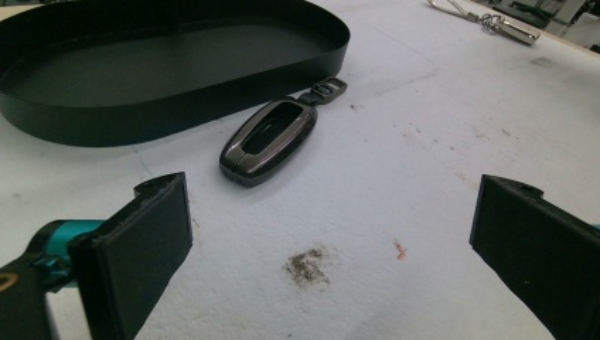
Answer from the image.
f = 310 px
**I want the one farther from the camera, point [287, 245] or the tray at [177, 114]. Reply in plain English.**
When point [287, 245] and the tray at [177, 114] are compared by camera distance, the farther is the tray at [177, 114].

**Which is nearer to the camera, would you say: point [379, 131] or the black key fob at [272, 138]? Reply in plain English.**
Of the two, point [379, 131] and the black key fob at [272, 138], the one nearest the camera is the black key fob at [272, 138].

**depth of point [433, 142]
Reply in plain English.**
The z-distance from the camera to point [433, 142] is 254 mm.

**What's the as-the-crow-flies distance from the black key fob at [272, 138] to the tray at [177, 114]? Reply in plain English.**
The segment joining the black key fob at [272, 138] and the tray at [177, 114] has a length of 65 mm.

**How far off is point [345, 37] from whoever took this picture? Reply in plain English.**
Point [345, 37] has a depth from the camera of 313 mm.

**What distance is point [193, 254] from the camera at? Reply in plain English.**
The camera sees point [193, 254] at a depth of 155 mm.

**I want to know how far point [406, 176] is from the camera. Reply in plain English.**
The camera sees point [406, 176] at a depth of 221 mm.

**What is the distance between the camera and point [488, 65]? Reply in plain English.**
From the viewpoint of this photo, point [488, 65] is 391 mm away.

